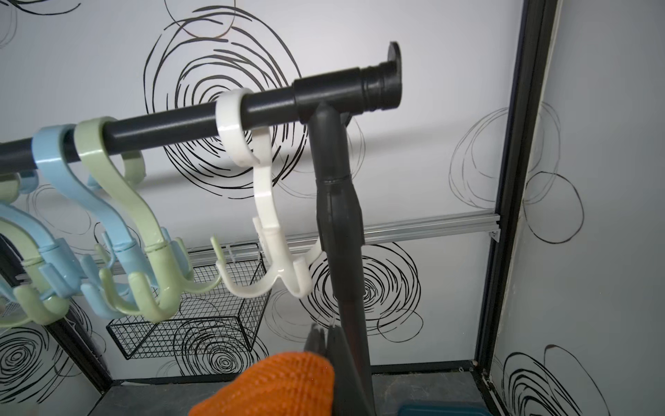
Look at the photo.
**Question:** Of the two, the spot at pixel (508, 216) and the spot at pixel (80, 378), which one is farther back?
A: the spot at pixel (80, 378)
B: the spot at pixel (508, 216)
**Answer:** A

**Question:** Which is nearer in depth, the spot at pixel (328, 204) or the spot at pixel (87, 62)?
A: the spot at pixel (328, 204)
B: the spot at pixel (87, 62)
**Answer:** A

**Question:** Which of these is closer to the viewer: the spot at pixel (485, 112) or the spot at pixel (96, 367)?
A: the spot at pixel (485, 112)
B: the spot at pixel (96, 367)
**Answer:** A

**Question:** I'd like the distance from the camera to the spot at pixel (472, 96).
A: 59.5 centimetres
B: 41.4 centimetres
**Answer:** B

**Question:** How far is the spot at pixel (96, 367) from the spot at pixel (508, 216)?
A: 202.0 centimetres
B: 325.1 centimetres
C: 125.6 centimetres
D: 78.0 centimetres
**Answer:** C

